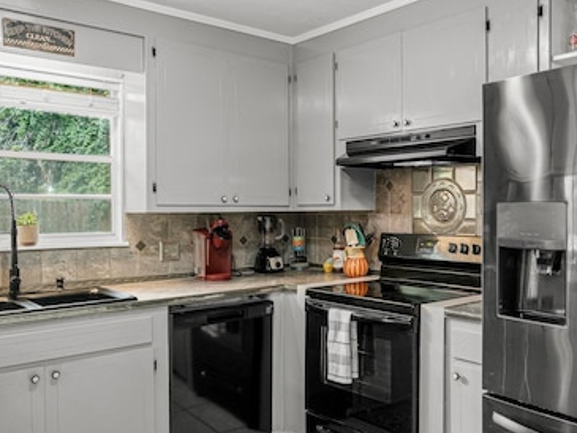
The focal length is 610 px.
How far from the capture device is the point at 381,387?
2.67 metres

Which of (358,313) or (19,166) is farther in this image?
(19,166)

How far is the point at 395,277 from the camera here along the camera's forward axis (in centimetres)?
337

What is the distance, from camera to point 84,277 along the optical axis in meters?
3.32

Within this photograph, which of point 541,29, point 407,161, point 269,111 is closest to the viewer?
point 541,29

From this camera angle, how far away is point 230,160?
350cm

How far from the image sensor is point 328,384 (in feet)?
9.65

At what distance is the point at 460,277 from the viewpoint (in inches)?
119

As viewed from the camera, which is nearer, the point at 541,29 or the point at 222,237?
the point at 541,29

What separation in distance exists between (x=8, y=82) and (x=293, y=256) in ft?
6.29

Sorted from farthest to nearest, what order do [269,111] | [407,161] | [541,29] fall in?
[269,111]
[407,161]
[541,29]

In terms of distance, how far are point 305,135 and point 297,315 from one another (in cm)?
112

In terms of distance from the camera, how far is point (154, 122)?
3.24m

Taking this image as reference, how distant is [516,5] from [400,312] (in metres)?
1.39

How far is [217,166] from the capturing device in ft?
11.3

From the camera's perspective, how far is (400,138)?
9.91ft

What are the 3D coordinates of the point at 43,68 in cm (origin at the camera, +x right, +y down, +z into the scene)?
(-116, -71, 306)

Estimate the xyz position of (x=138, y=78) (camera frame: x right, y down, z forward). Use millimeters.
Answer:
(-764, -713, 3248)

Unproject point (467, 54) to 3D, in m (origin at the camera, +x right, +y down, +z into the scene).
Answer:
(0.82, -0.74, 2.71)

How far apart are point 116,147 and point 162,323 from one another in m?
1.13

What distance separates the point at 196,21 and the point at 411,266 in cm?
178

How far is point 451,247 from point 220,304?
1.21 metres

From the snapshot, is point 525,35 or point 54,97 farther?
point 54,97
